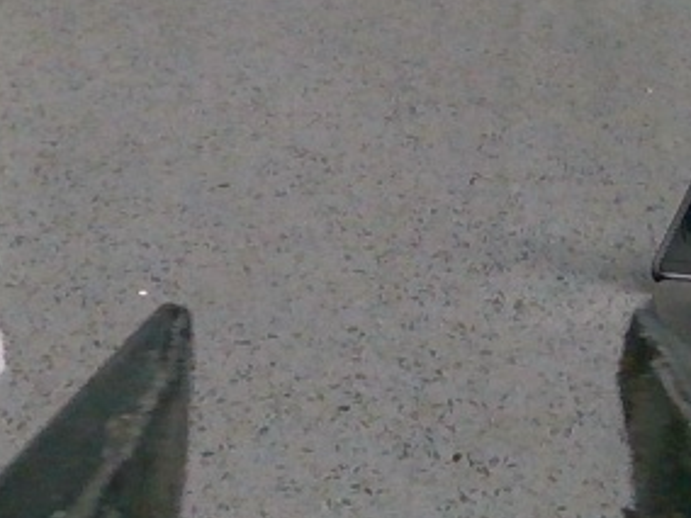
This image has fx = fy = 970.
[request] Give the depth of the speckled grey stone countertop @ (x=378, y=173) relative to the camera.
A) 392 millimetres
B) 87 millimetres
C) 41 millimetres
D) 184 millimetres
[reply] A)
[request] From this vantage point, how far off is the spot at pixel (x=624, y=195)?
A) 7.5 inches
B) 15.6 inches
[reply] B)
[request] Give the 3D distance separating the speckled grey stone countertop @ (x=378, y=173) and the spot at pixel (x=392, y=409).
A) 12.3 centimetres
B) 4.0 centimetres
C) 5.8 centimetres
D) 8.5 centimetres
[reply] A)
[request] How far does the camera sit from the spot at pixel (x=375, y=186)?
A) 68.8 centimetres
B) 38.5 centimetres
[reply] B)
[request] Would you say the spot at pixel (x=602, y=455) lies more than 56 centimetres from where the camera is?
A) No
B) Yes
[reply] A)
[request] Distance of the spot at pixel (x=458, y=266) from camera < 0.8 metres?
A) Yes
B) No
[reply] A)
